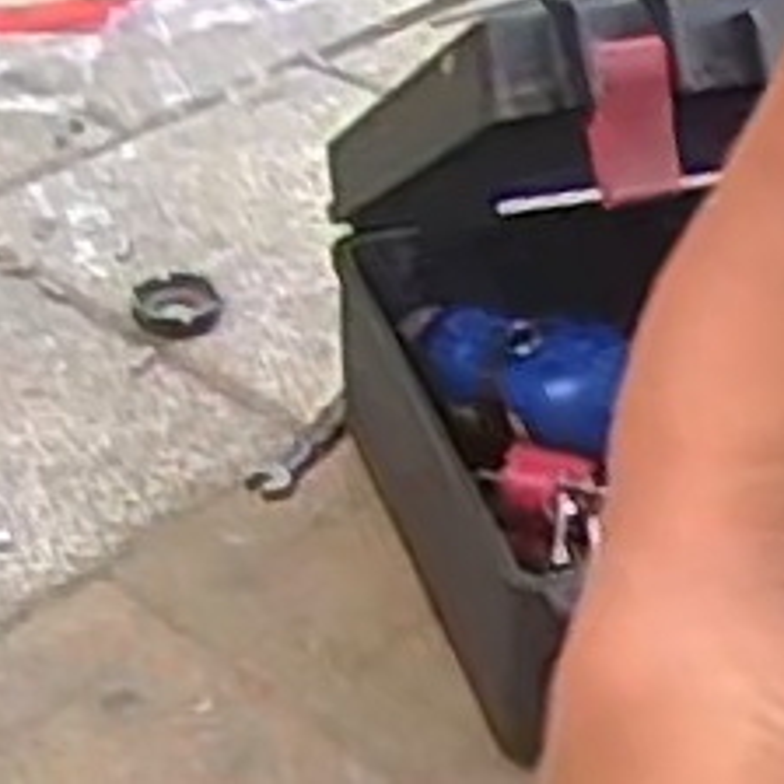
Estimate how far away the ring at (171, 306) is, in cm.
87.9
